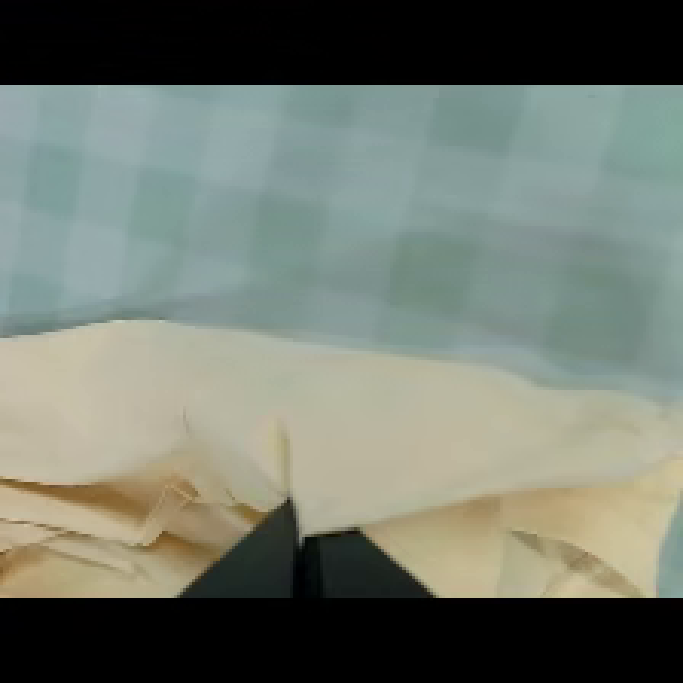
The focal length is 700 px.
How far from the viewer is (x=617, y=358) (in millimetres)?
311

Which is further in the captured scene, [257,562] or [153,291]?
[153,291]

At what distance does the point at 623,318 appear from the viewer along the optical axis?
0.31m

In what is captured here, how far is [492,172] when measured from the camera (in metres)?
0.32

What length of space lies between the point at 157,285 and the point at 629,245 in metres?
0.24

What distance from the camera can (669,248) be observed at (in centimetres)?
29.6

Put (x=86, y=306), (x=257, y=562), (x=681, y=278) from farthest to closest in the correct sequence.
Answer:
(x=86, y=306) → (x=681, y=278) → (x=257, y=562)

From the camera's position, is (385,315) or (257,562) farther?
(385,315)

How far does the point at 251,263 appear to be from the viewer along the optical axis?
0.37 metres

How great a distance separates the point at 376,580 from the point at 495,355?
8.46 inches

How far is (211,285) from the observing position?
38.5cm

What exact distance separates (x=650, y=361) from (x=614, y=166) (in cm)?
8.6

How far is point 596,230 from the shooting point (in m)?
0.31

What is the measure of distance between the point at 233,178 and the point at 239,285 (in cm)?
5.6

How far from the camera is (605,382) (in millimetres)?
315

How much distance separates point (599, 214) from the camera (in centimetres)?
30.4

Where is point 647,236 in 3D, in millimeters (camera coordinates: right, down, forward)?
(149, -61, 298)

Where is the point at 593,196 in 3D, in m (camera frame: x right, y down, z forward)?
(0.129, -0.080, 0.304)

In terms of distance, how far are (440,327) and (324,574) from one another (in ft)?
0.68

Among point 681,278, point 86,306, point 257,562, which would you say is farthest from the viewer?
point 86,306

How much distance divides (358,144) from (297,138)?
0.03m

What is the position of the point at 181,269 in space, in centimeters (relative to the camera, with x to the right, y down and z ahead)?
(-6.4, -6.2, 39.1)

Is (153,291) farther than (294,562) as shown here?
Yes
